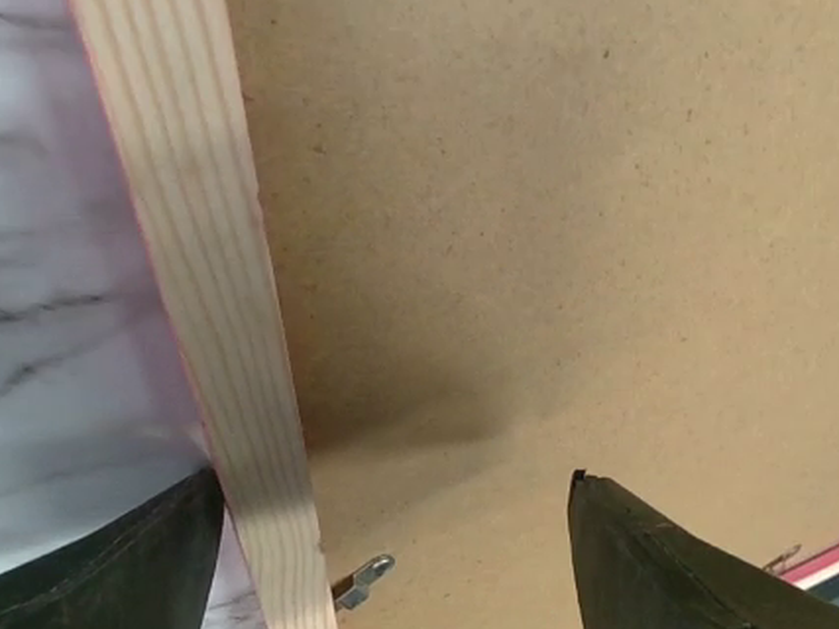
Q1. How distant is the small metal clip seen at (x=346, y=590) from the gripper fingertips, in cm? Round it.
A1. About 5 cm.

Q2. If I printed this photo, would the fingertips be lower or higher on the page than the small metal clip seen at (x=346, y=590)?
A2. The fingertips are higher in the photo.

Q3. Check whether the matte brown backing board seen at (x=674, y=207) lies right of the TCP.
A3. yes

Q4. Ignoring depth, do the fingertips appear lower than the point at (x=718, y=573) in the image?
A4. No.

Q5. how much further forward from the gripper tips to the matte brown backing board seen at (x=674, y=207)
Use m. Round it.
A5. Around 0.04 m forward.

